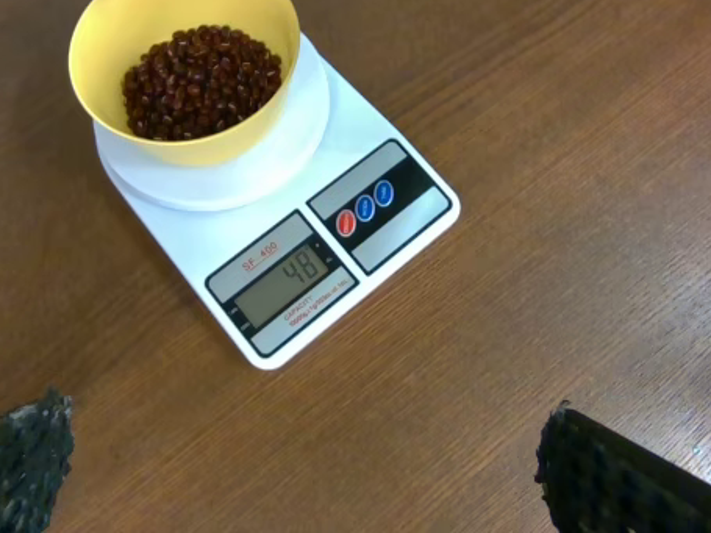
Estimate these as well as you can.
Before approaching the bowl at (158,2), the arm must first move 89 mm to the left and 74 mm up.
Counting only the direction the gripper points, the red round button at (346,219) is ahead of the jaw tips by 201 mm.
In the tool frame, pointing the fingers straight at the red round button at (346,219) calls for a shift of 19 mm to the right and 40 mm down.
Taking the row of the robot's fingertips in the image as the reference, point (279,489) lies below it.
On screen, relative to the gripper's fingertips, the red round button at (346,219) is higher.
